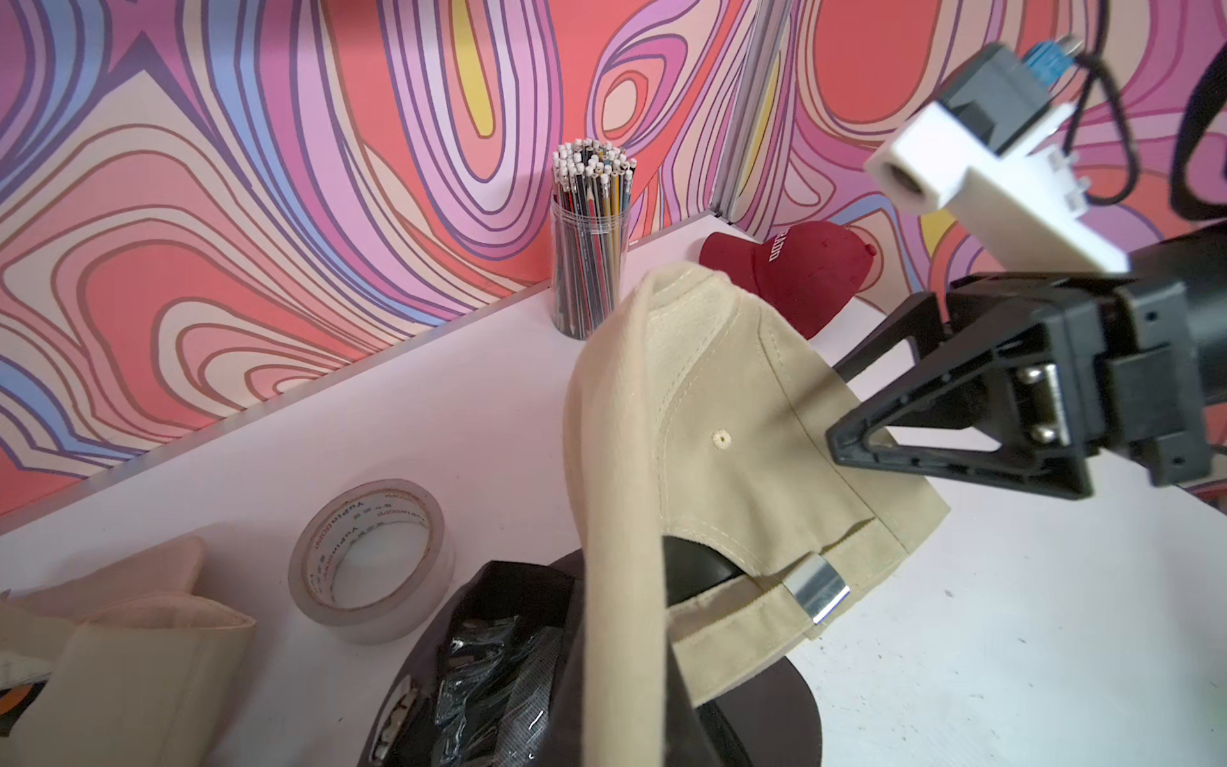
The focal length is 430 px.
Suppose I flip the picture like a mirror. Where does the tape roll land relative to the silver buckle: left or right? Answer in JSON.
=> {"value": "right"}
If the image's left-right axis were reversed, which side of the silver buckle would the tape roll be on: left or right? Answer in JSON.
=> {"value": "right"}
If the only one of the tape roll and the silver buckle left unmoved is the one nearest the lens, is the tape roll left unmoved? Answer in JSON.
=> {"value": "no"}
